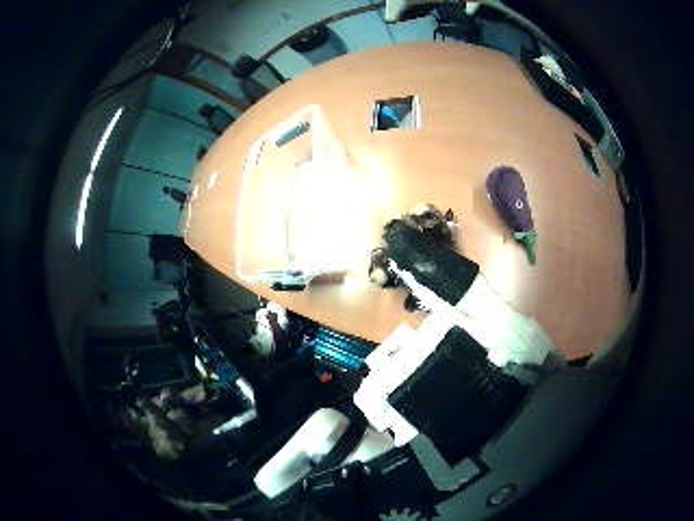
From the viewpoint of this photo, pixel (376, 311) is 15.4 inches away.
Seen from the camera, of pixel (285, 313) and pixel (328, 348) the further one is pixel (285, 313).
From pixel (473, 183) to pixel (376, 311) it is 15.4 inches.
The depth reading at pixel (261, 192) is 18.7 inches.
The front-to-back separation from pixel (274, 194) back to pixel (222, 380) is 3.4 inches.
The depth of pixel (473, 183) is 11.6 inches.
